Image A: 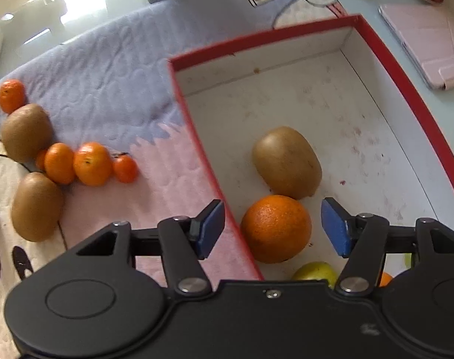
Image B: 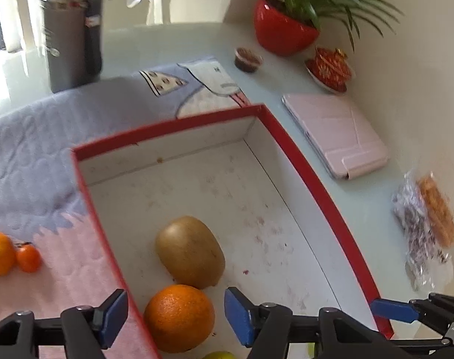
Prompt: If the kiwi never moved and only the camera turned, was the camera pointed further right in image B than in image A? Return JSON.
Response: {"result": "yes"}

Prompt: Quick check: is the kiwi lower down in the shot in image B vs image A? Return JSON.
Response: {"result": "yes"}

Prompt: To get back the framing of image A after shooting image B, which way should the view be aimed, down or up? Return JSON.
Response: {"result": "down"}

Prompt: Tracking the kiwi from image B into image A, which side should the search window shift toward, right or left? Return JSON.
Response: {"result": "right"}

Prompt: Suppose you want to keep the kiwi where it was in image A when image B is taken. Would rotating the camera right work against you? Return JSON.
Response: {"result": "yes"}

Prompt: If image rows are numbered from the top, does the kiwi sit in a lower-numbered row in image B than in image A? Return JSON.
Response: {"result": "no"}

